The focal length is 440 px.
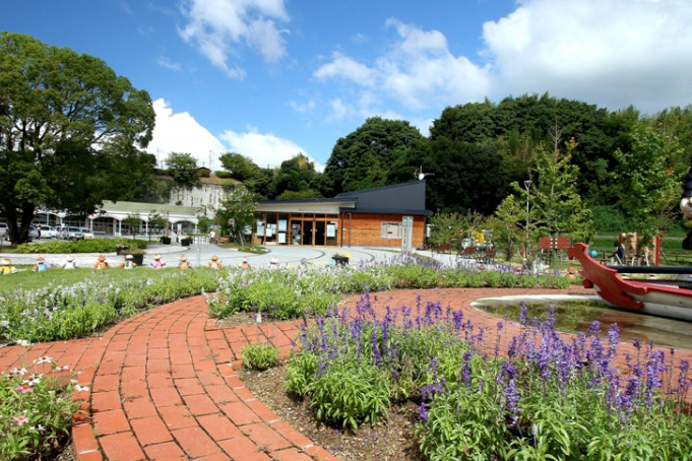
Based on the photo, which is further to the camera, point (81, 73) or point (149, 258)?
point (81, 73)

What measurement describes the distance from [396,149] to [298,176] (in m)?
13.3

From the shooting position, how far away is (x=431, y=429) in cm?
231

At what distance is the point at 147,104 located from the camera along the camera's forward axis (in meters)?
28.0

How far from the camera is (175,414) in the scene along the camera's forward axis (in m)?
2.84

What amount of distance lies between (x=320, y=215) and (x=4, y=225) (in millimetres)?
34608

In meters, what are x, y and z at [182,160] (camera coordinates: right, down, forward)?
(-24.37, -10.24, 64.65)

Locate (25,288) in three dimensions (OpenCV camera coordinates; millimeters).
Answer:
(-5595, 1021, 7314)

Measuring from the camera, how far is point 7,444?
2.06 metres

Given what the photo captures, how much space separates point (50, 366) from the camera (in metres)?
3.44

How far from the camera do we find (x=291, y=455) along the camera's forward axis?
96.0 inches

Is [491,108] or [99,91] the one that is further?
[491,108]

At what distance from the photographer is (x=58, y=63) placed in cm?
2392

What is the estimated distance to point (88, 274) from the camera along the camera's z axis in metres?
10.7

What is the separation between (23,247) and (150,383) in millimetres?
23635

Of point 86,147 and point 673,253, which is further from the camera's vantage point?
point 673,253

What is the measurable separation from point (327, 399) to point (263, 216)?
33.9 metres

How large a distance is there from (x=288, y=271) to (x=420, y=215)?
2914 cm

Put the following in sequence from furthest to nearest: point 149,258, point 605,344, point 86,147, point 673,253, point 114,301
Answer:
point 673,253
point 86,147
point 149,258
point 114,301
point 605,344

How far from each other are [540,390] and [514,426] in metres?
0.24

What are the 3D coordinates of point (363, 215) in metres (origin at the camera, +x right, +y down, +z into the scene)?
(1.25, -1.10, 35.29)

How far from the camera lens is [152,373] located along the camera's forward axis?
3523 mm

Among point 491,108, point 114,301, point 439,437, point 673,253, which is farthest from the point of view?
point 491,108
